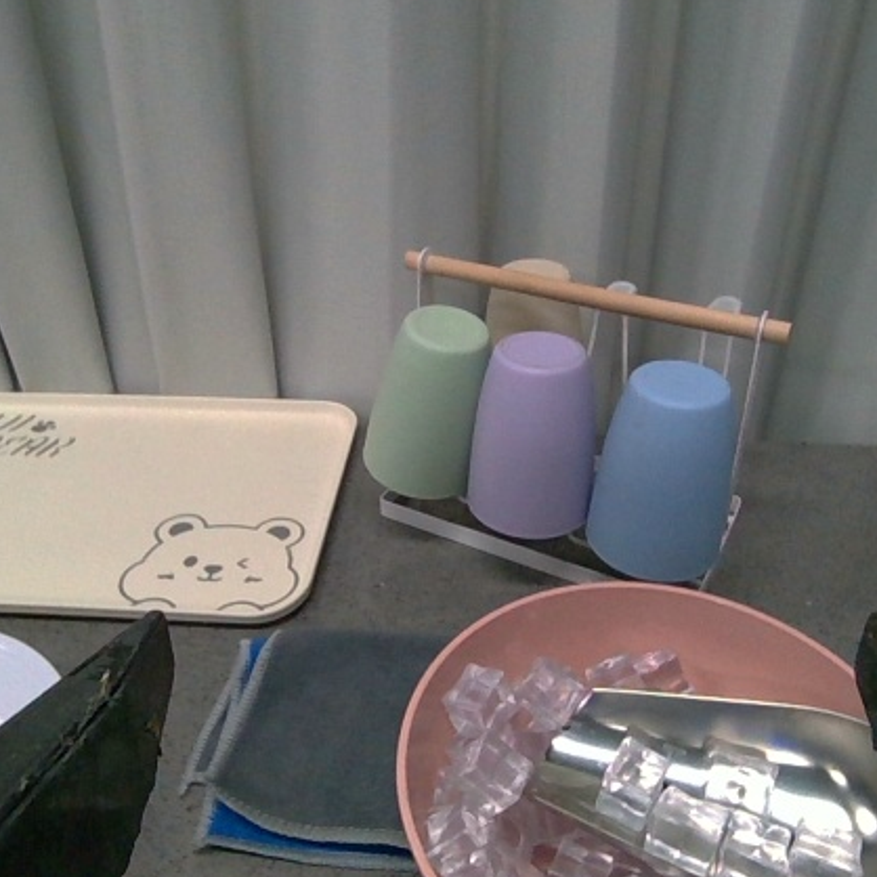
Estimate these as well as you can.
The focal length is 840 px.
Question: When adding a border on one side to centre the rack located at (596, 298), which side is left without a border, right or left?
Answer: Left.

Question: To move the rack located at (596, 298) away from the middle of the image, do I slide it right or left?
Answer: Right.

